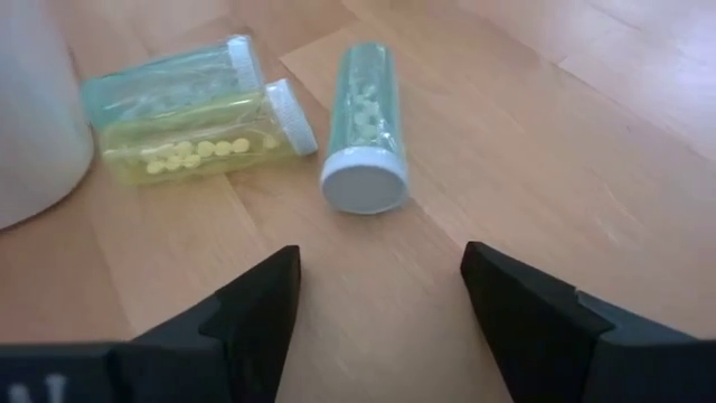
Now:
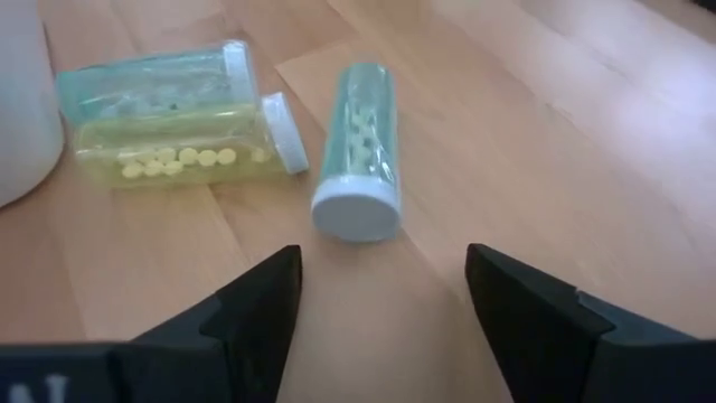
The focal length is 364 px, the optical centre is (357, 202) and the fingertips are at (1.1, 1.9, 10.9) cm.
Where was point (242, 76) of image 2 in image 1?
[247, 68]
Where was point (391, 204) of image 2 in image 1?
[396, 172]
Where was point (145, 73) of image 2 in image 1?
[159, 75]
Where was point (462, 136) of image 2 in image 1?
[468, 107]
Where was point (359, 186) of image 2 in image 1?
[364, 157]
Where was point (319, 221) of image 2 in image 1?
[329, 195]
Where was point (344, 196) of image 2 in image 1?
[349, 168]
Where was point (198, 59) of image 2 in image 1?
[206, 57]
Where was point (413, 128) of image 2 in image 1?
[417, 103]
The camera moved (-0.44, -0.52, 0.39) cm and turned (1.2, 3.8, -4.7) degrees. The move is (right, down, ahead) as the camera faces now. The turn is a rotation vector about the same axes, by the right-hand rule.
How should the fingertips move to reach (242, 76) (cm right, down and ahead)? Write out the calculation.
Match in image 1: (247, 68)
Lens distortion: small
Without the rotation = (247, 68) rotated by (-1.2, -3.8, 4.7) degrees = (232, 64)
Parallax in y = 64 - 76 = -12 px
Pixels from centre = 64 - 202 = -138 px
Depth = (focal length · move down - pixels from centre · move ahead) / parallax = (364 · (-0.52) - (-138) · 0.39) / (-12) = (-189.28 - (-53.82)) / (-12) = -135.46 / (-12) = 11.3 cm
Right of the camera = (x - centre x) · depth / focal length = (242 - 357) · 11.3 / 364 = -3.6 cm
Down from the camera = (y - centre y) · depth / focal length = (76 - 202) · 11.3 / 364 = -3.9 cm
From the fingertips = (right, down, depth) - fingertips = (-3.6, -3.9, 11.3) - (1.1, 1.9, 10.9) = (-4.7, -5.8, 0.4) cm
Would closing now pinch that exact spot? no
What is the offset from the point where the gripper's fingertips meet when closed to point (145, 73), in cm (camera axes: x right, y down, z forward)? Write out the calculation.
Match in image 1: (159, 75)
Lens distortion: small
Without the rotation = (159, 75) rotated by (-1.2, -3.8, 4.7) degrees = (140, 62)
Parallax in y = 62 - 73 = -11 px
Pixels from centre = 62 - 202 = -140 px
Depth = (focal length · move down - pixels from centre · move ahead) / parallax = (364 · (-0.52) - (-140) · 0.39) / (-11) = (-189.28 - (-54.6)) / (-11) = -134.68 / (-11) = 12.2 cm
Right of the camera = (x - centre x) · depth / focal length = (145 - 357) · 12.2 / 364 = -7.1 cm
Down from the camera = (y - centre y) · depth / focal length = (73 - 202) · 12.2 / 364 = -4.3 cm
From the fingertips = (right, down, depth) - fingertips = (-7.1, -4.3, 12.2) - (1.1, 1.9, 10.9) = (-8.2, -6.2, 1.3) cm
Would closing now pinch that exact spot? no
